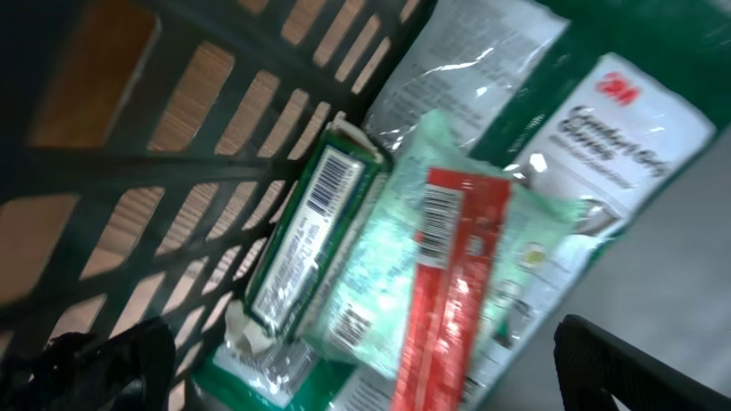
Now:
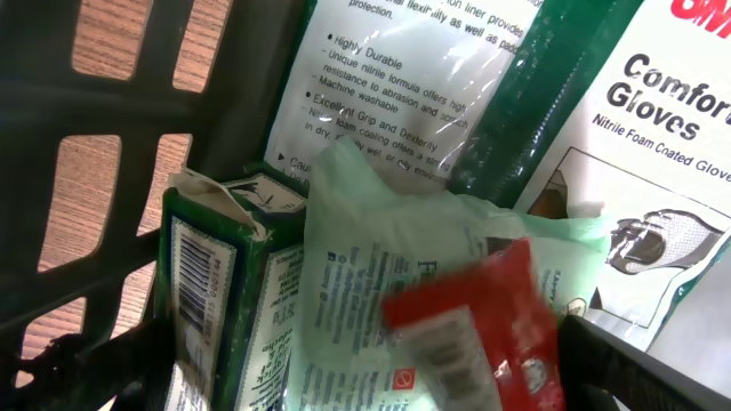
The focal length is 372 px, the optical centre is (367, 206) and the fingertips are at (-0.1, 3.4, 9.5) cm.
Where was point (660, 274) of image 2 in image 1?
[579, 238]
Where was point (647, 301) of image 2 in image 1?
[571, 254]
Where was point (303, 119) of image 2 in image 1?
[389, 107]
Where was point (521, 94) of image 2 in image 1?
[513, 116]
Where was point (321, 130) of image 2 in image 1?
[397, 115]
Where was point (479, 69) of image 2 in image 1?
[491, 98]
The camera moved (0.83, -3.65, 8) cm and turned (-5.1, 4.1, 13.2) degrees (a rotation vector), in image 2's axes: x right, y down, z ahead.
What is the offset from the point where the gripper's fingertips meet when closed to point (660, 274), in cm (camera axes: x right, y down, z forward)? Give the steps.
In image 1: (579, 238)
Lens distortion: small
Without the rotation = (579, 238) rotated by (5.1, -4.1, -13.2) degrees = (544, 160)
Disparity in x = 544 - 660 = -116 px
Pixels from centre = 544 - 367 = 177 px
Depth = (focal length × move right - pixels from centre × move ahead) / disparity = (372 × 0.83 - 177 × 8) / (-116) = (308.76 - 1416) / (-116) = -1107.24 / (-116) = 9.5 cm
Right of the camera ≈ 7.6 cm
Down from the camera ≈ 1.8 cm
Offset = (right, down, depth) - fingertips = (7.6, 1.8, 9.5) - (-0.1, 3.4, 9.5) = (7.7, -1.6, 0.0) cm
Between the fingers? no
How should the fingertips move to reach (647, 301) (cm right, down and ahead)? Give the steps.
In image 1: (571, 254)
Lens distortion: small
Without the rotation = (571, 254) rotated by (5.1, -4.1, -13.2) degrees = (539, 177)
Disparity in y = 177 - 301 = -124 px
Pixels from centre = 177 - 206 = -29 px
Depth = (focal length × move down - pixels from centre × move ahead) / disparity = (372 × (-3.65) - (-29) × 8) / (-124) = (-1357.8 - (-232)) / (-124) = -1125.8 / (-124) = 9.1 cm
Right of the camera ≈ 7.0 cm
Down from the camera ≈ 2.4 cm
Offset = (right, down, depth) - fingertips = (7.0, 2.4, 9.1) - (-0.1, 3.4, 9.5) = (7.1, -1.0, -0.4) cm
Between the fingers? no
